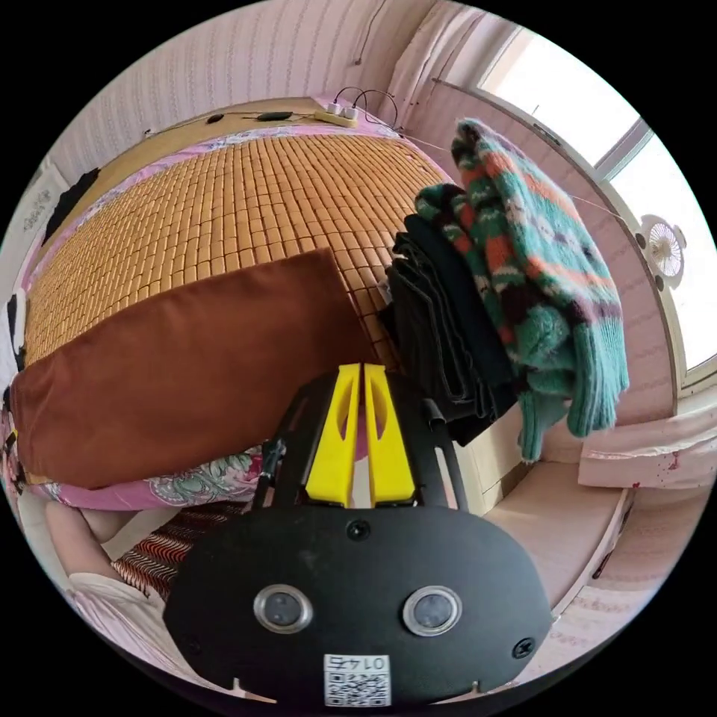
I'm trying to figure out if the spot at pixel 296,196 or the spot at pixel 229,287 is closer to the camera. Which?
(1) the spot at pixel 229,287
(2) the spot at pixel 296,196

(1) the spot at pixel 229,287

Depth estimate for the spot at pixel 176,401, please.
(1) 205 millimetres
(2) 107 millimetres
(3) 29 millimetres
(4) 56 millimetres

(1) 205 millimetres

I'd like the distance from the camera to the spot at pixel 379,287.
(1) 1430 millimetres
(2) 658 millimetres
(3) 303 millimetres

(3) 303 millimetres

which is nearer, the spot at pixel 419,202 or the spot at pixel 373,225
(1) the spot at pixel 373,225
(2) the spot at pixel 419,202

(2) the spot at pixel 419,202

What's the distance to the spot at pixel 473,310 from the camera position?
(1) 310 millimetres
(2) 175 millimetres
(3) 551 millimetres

(2) 175 millimetres

